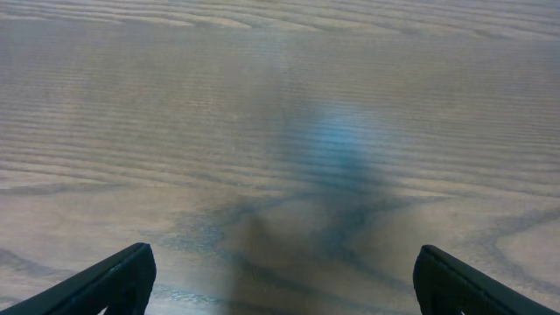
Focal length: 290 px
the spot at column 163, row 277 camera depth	0.19 m
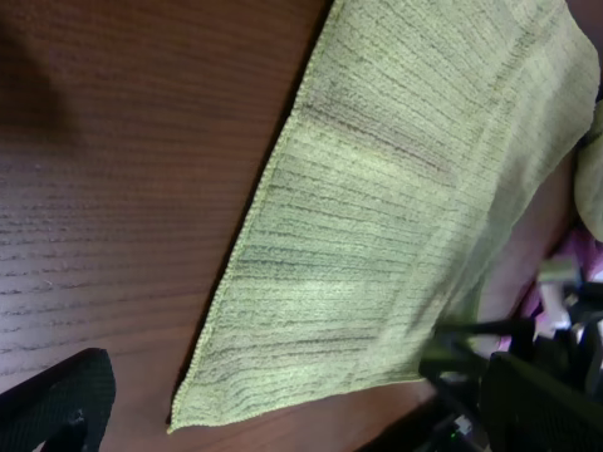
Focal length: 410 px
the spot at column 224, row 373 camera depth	0.22 m
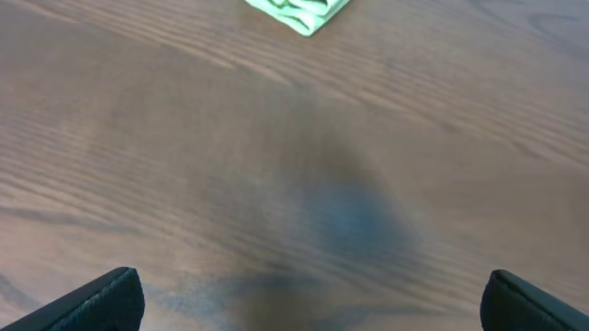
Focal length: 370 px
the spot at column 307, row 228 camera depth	0.30 m
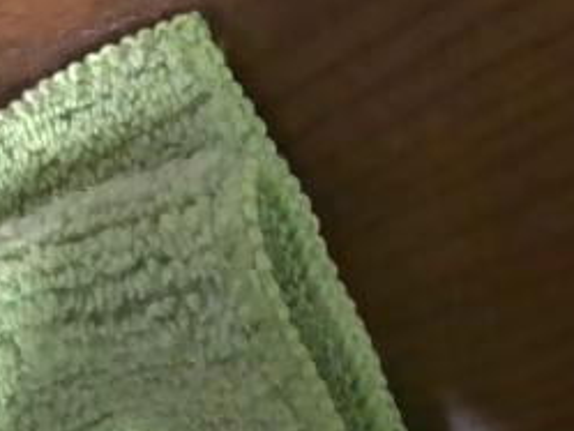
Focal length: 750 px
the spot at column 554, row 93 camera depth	0.09 m
